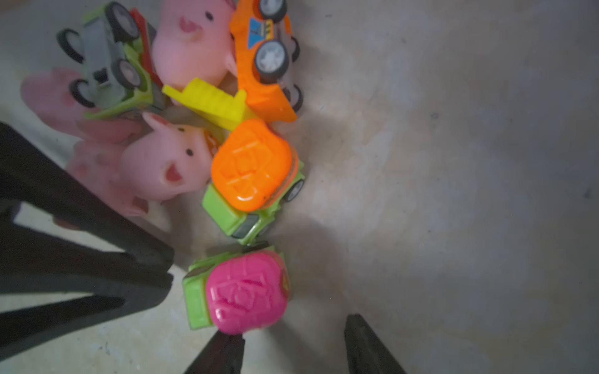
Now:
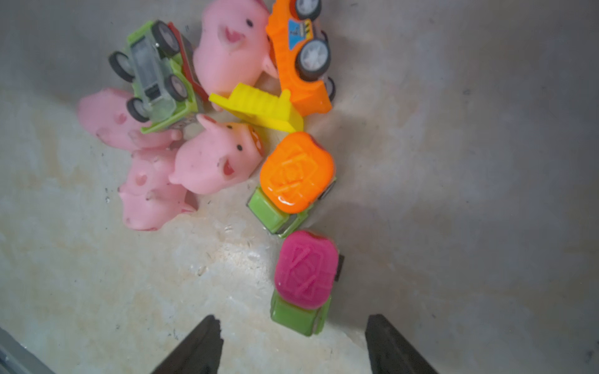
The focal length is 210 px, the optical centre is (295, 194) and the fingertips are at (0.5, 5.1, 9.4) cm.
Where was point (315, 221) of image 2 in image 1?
[270, 235]
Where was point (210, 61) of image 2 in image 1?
[166, 51]
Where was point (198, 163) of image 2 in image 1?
[142, 164]
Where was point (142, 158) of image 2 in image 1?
[86, 148]
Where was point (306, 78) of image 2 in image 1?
[262, 80]
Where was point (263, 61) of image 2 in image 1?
[226, 60]
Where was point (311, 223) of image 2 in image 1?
[266, 238]
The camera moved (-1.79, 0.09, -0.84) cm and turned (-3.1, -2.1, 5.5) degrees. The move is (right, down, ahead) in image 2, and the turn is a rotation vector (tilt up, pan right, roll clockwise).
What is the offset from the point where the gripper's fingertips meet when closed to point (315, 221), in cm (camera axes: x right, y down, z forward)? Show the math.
Same point in image 1: (270, 235)
Lens distortion: small
Corrected for the turn = (270, 235) rotated by (3.1, 2.1, -5.5) degrees = (281, 225)
Parallax in x = 281 - 315 = -34 px
Pixels from centre = 281 - 295 = -14 px
Depth = (focal length * move right - pixels from centre * move ahead) / parallax = (210 * (-1.79) - (-14) * (-0.84)) / (-34) = (-375.9 - 11.76) / (-34) = -387.66 / (-34) = 11.4 cm
Right of the camera = (x - centre x) * depth / focal length = (315 - 295) * 11.4 / 210 = 1.1 cm
Down from the camera = (y - centre y) * depth / focal length = (221 - 194) * 11.4 / 210 = 1.5 cm
Offset = (right, down, depth) - fingertips = (1.1, 1.5, 11.4) - (0.5, 5.1, 9.4) = (0.6, -3.6, 2.0) cm
Is that point where the fingertips would close? no
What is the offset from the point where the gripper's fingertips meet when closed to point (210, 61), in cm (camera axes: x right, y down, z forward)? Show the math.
Same point in image 1: (166, 51)
Lens distortion: small
Corrected for the turn = (166, 51) rotated by (3.1, 2.1, -5.5) degrees = (158, 50)
Parallax in x = 158 - 210 = -52 px
Pixels from centre = 158 - 295 = -137 px
Depth = (focal length * move right - pixels from centre * move ahead) / parallax = (210 * (-1.79) - (-137) * (-0.84)) / (-52) = (-375.9 - 115.08) / (-52) = -490.98 / (-52) = 9.4 cm
Right of the camera ≈ -3.9 cm
Down from the camera ≈ -5.6 cm
Offset = (right, down, depth) - fingertips = (-3.9, -5.6, 9.4) - (0.5, 5.1, 9.4) = (-4.4, -10.7, 0.0) cm
Is that point where the fingertips would close? no
